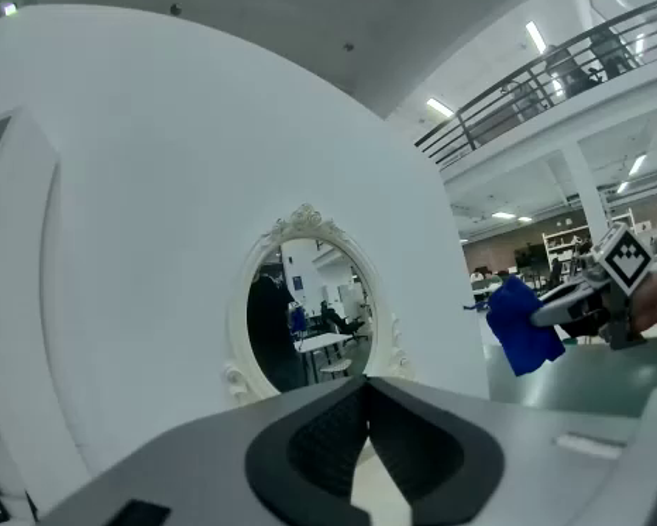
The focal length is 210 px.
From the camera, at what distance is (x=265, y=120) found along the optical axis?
78.8cm

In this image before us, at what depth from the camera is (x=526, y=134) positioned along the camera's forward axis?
1.691m

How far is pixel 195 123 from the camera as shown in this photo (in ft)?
2.164

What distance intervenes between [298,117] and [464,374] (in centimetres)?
156.0

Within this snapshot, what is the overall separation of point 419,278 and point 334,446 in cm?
96.5

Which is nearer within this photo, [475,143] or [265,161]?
[265,161]

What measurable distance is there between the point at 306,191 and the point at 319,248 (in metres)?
0.226

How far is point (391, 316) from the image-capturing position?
77.6 cm

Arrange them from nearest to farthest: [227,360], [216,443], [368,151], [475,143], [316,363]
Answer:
[216,443] → [227,360] → [316,363] → [368,151] → [475,143]

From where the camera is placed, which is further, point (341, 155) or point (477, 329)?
point (477, 329)

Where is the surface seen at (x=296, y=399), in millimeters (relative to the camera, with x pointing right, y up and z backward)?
(-15, -57, -81)

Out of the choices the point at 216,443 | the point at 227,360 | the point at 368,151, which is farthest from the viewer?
the point at 368,151

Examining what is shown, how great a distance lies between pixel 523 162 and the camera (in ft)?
6.263

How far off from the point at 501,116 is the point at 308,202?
3.392 metres

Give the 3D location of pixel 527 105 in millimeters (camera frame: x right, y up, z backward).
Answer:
(2564, 2205, -1719)

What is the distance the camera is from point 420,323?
0.878 m

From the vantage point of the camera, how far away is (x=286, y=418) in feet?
0.219

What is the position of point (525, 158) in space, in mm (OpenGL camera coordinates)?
(2428, 1382, -1863)

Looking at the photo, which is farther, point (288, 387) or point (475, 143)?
point (475, 143)

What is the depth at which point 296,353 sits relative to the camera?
2.206 feet

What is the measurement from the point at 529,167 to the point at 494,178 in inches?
21.32

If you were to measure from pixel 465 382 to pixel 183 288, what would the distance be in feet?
4.515

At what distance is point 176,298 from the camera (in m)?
0.547
